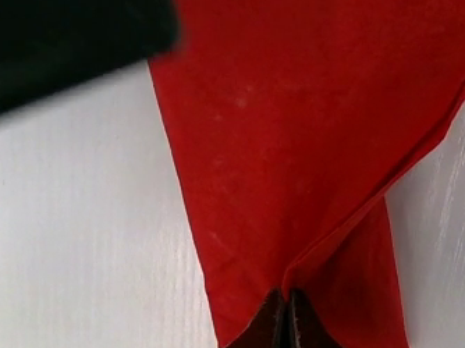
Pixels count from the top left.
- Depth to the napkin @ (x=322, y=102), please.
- 14.1 centimetres.
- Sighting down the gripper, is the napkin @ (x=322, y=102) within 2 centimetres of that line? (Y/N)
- N.
